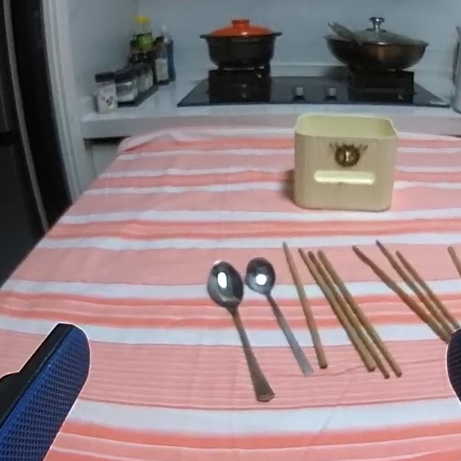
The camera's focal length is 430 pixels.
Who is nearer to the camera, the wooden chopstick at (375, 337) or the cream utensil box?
the wooden chopstick

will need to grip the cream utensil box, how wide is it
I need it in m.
roughly 0.156 meters

